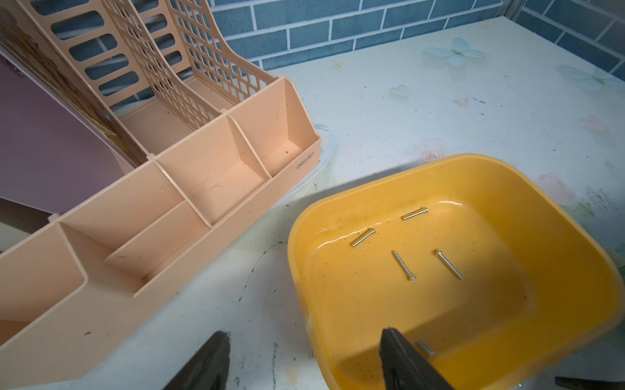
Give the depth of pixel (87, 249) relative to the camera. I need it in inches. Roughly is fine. Depth: 7 inches.
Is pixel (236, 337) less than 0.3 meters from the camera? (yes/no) Yes
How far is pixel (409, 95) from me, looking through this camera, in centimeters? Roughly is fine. Close to 39 centimeters.
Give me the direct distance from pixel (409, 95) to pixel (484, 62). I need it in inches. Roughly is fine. About 8 inches, straight-line.
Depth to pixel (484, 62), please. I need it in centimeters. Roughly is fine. The camera is 45 centimeters from pixel (484, 62).
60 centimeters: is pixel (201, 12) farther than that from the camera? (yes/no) No
